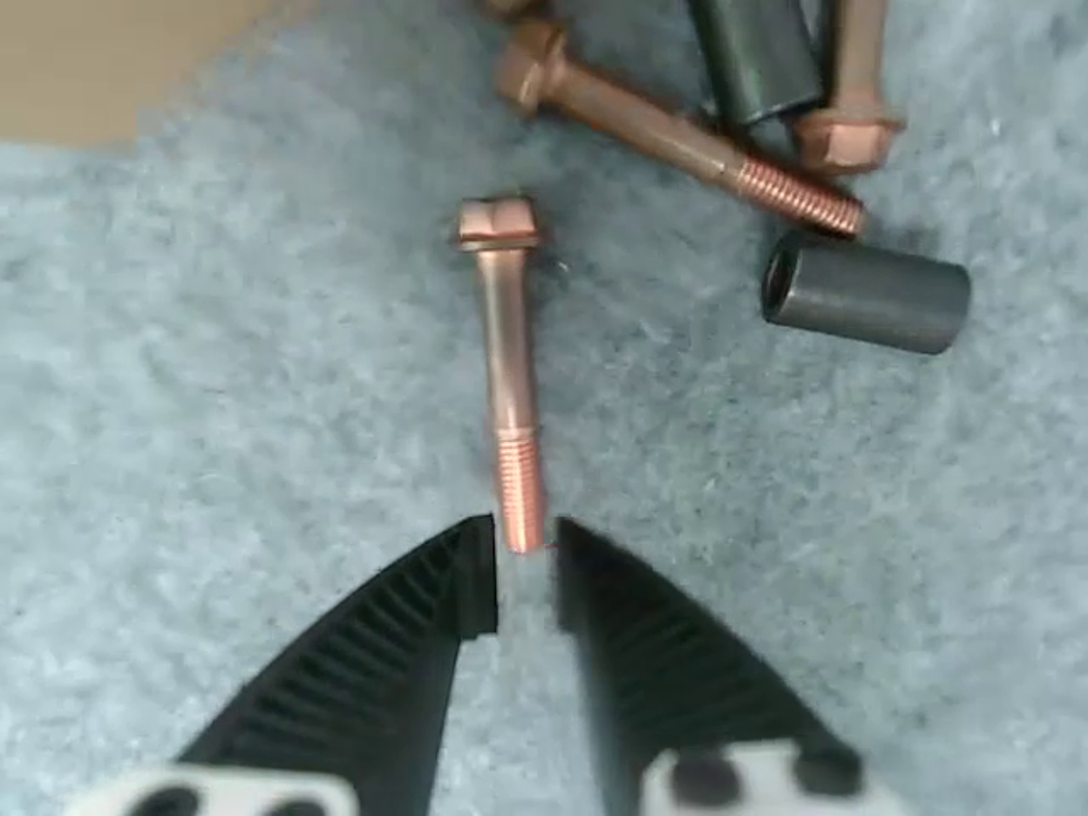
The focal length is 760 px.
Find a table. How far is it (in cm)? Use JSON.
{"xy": [240, 391], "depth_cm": 16.9}
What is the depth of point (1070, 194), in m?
0.152
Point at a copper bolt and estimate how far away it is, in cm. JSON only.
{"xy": [505, 364], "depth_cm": 15.4}
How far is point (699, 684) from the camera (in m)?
0.089
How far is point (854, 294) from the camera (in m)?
0.143
